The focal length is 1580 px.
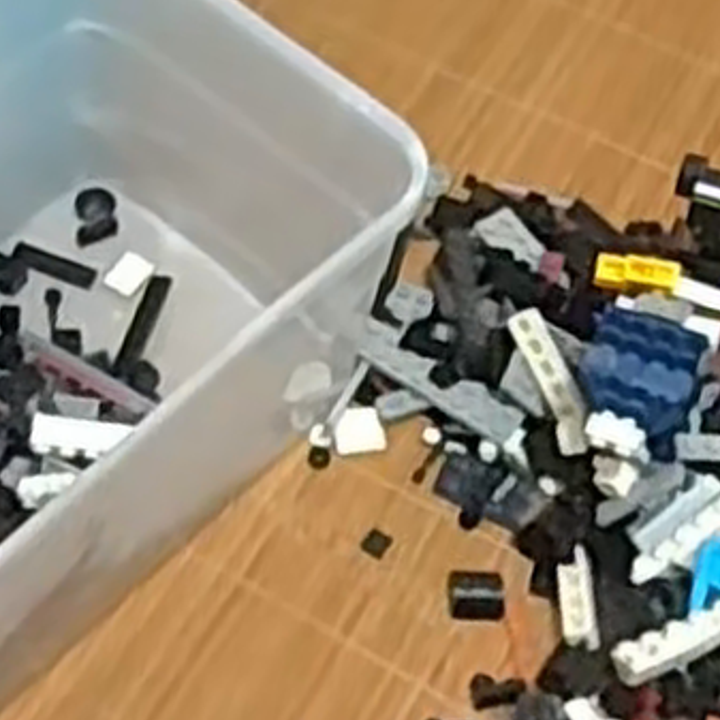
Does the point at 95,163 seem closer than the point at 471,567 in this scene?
No

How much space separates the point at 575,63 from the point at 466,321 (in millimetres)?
153

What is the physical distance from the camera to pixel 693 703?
1.589 ft

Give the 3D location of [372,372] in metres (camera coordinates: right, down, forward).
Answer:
(0.004, 0.004, 0.541)

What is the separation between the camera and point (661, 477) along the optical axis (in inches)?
19.94

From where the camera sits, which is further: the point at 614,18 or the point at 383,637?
the point at 614,18

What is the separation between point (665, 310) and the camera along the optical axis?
493mm

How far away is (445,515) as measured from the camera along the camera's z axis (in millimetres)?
521

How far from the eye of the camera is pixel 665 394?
48.5 centimetres

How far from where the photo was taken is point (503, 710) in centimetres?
48.3

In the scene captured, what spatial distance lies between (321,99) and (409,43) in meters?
0.18

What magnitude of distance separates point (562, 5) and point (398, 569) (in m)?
0.27

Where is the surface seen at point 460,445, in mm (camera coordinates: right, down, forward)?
(33, 28, 532)

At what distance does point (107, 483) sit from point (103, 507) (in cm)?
2.3

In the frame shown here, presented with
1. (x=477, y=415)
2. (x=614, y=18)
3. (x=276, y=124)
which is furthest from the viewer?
(x=614, y=18)

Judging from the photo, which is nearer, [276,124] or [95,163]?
[276,124]

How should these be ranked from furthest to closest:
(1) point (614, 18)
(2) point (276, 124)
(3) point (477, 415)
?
(1) point (614, 18) → (3) point (477, 415) → (2) point (276, 124)

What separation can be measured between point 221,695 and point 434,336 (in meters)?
0.14

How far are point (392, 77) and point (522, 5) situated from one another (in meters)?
0.07

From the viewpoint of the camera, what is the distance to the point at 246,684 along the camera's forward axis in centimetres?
48.5

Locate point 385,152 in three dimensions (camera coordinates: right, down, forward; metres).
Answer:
(0.007, -0.060, 0.457)

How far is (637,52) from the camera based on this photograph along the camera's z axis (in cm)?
64.6

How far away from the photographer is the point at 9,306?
548mm
